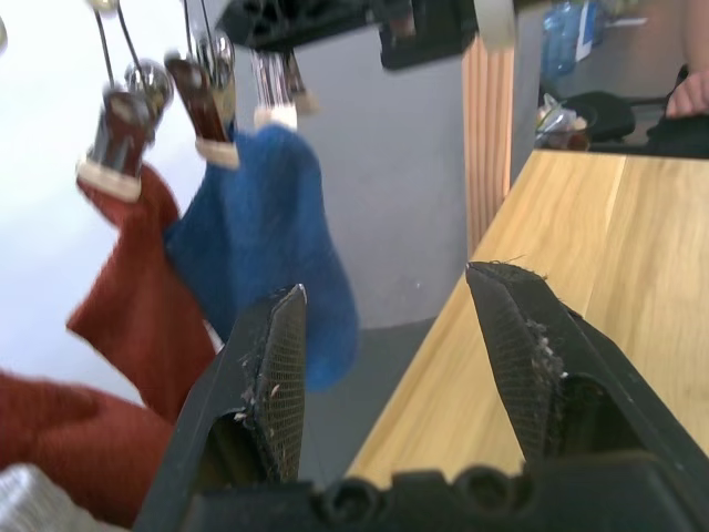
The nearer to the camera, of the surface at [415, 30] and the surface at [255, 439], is the surface at [255, 439].
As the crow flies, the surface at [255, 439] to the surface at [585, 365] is 5.0 cm.
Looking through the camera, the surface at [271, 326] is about 7.8 cm away.
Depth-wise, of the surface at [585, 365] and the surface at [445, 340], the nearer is the surface at [585, 365].
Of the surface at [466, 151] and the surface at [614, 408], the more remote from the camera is the surface at [466, 151].
